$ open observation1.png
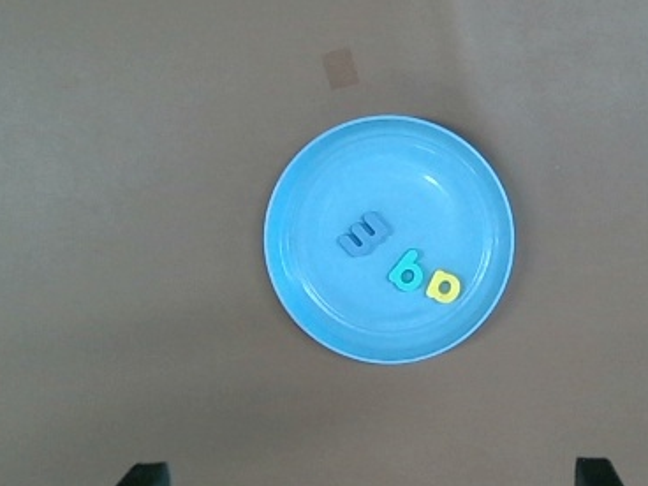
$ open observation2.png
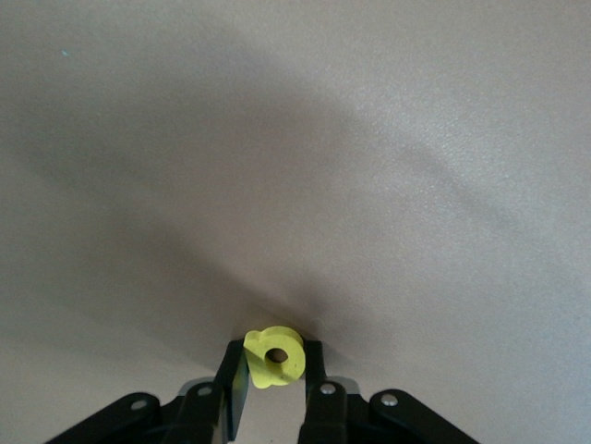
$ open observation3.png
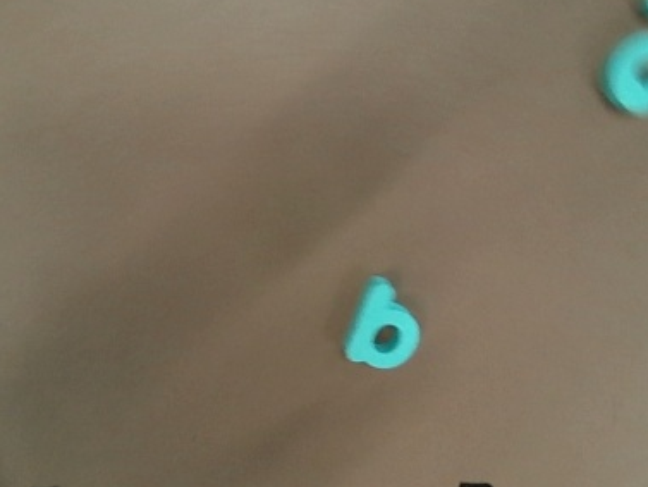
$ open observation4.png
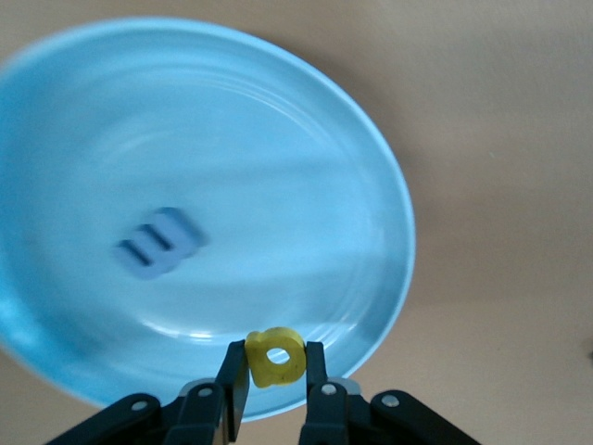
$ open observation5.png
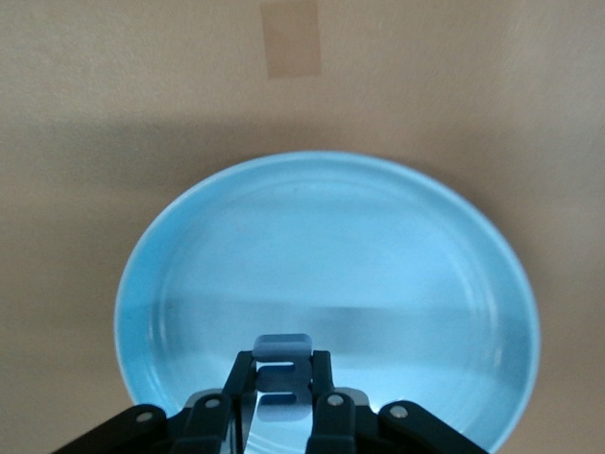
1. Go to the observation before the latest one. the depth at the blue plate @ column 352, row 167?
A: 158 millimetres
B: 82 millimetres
A
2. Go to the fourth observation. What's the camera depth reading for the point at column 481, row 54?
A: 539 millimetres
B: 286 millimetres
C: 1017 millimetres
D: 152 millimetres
D
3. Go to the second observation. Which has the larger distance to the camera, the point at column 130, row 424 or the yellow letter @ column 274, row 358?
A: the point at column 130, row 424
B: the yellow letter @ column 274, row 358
B
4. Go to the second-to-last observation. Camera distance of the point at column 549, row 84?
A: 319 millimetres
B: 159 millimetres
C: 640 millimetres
B
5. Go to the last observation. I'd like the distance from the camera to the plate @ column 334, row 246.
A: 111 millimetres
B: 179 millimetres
B
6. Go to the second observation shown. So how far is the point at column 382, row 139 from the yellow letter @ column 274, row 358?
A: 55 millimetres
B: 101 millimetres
B
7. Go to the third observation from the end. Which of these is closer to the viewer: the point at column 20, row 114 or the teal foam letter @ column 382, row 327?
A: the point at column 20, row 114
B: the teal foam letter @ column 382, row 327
A
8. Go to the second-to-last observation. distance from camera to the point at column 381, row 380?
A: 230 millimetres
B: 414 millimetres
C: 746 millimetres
A
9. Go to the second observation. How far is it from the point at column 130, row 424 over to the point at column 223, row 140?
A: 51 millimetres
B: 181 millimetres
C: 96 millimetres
C
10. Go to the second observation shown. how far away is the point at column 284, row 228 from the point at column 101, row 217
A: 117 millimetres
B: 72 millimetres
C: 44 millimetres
B
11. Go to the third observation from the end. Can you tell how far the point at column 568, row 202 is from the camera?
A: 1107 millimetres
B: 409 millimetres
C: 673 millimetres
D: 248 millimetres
D
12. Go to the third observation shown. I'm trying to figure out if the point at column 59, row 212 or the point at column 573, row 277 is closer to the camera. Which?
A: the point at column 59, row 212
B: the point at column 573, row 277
A
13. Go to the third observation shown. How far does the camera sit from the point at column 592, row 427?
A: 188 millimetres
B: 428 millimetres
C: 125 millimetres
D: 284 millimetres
D
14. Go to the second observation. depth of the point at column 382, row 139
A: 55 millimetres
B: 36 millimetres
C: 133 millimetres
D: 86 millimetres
C
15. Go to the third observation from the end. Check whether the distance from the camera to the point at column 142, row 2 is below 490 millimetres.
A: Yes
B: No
A
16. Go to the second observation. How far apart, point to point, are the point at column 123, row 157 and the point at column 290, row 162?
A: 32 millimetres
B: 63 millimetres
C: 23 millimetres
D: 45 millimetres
B
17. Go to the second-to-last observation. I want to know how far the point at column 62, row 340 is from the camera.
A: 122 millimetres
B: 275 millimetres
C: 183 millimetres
C
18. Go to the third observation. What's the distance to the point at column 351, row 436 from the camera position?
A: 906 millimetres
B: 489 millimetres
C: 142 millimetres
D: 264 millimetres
D
